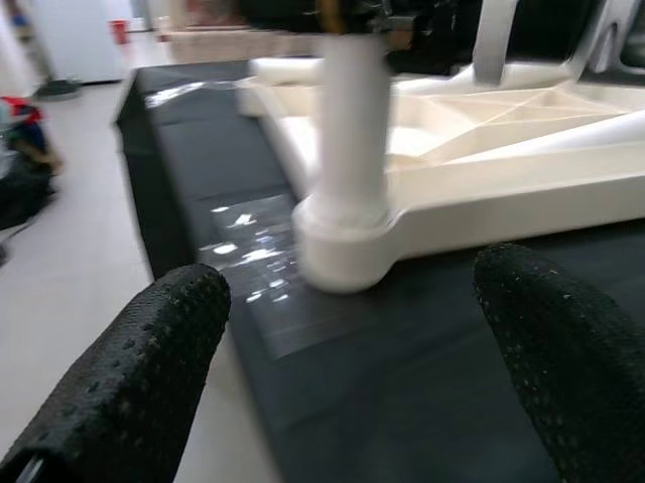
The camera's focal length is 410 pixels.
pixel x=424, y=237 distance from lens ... 9.6 inches.
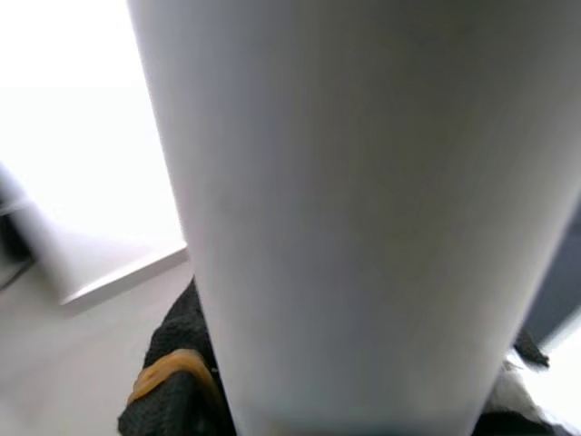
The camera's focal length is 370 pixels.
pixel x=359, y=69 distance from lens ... 1.6 inches.
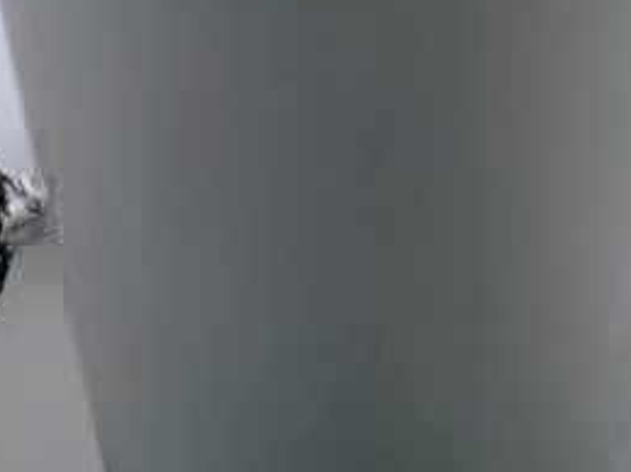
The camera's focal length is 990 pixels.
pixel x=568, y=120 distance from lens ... 2.0 inches.
